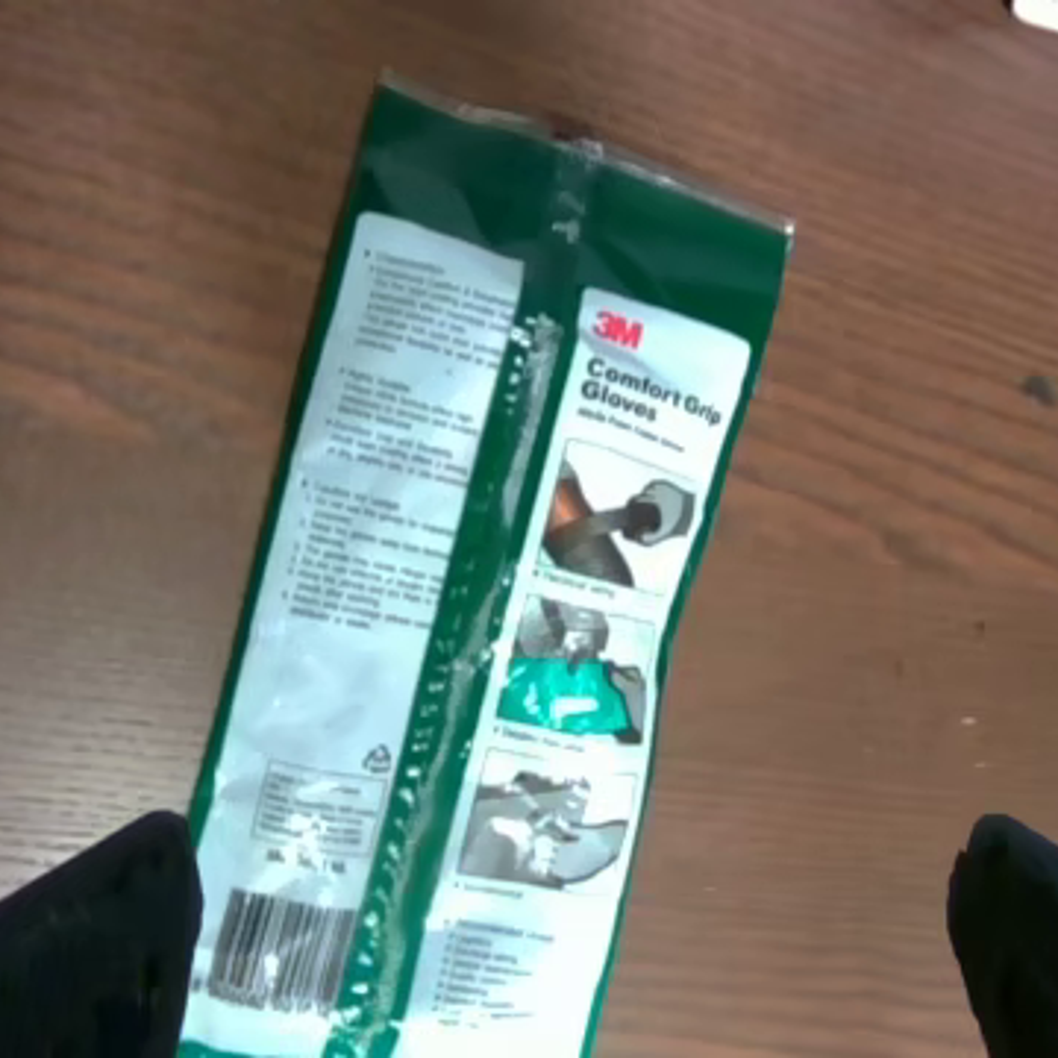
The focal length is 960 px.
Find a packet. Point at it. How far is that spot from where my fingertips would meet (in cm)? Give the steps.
Where the fingertips would meet: pixel (558, 868), depth ≈ 9.5 cm
Packet: pixel (551, 289), depth ≈ 28.6 cm
Forward = object depth − fingertip depth = 28.6 − 9.5 = 19.1 cm
Right of the fingertips ≈ -0.4 cm
Down from the fingertips ≈ -10.6 cm
Total distance = √(forward² + right² + down²) = √(19.1² + (-0.4)² + (-10.6)²) = 21.8 cm
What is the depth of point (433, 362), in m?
0.276
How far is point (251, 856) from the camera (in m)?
0.267
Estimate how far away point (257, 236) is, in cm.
27.3
